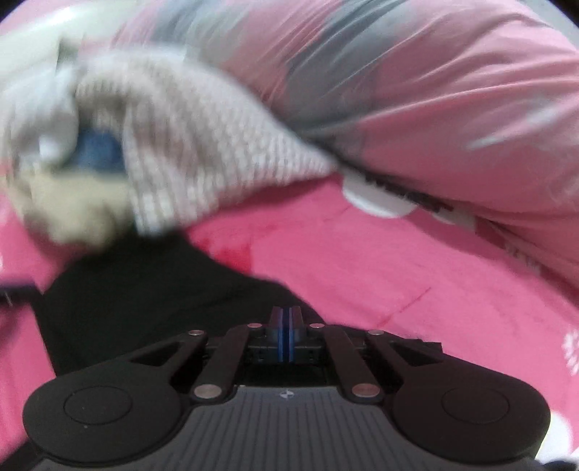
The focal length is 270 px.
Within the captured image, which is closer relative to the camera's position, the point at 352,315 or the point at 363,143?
the point at 352,315

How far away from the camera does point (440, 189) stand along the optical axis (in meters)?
0.274

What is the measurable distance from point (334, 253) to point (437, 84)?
18.7 cm

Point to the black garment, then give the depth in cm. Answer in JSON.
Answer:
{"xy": [145, 300], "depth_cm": 18.4}

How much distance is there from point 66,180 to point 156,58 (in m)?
0.143

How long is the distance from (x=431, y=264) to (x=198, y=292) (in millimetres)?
207

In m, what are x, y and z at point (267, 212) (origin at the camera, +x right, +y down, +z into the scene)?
(-0.022, -0.037, 0.278)

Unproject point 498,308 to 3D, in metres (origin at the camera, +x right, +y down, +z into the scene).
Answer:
(0.194, 0.055, 0.192)

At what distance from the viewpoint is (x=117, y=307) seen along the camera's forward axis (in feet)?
0.578

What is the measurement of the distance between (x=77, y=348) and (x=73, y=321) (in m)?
0.027

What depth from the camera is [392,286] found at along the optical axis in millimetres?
213

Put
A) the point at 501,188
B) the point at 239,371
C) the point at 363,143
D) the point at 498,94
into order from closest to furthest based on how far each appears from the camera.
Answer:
the point at 239,371
the point at 498,94
the point at 501,188
the point at 363,143

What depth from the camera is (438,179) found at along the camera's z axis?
263 mm

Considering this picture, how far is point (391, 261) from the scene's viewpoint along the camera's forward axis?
0.769 feet

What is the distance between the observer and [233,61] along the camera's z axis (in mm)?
263

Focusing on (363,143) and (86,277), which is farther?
(363,143)

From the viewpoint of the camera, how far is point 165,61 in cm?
19.7

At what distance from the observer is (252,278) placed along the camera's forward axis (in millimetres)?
204
